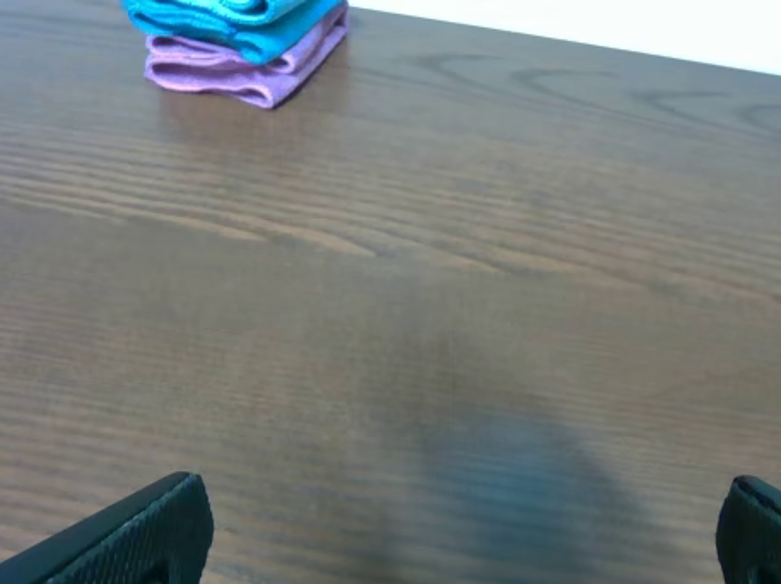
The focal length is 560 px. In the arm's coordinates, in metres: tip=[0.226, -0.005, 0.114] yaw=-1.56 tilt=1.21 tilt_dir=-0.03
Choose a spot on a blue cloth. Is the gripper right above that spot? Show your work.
Blue cloth: at (272, 40)
Where the gripper would land: below the image
Gap right in the image ≈ -0.122 m
Gap up in the image ≈ 0.352 m
Image right, in the arm's axes = (cos(yaw), sin(yaw)) = (cos(-1.56), sin(-1.56)) = (0.011, -1.000)
Image up, in the arm's axes = (-sin(yaw), cos(yaw)) = (1.000, 0.011)
Move = gap right * image right + gap up * image up = -0.122 * (0.011, -1.000) + 0.352 * (1.000, 0.011) = (0.351, 0.126) m
Target = tip + move = (0.226, -0.005) + (0.351, 0.126) = (0.577, 0.121) m
Length of the move = sqrt(0.351^2 + 0.126^2) = 0.373 m
Lined up (within 0.02 m)? 0.373 >= 0.02, so no
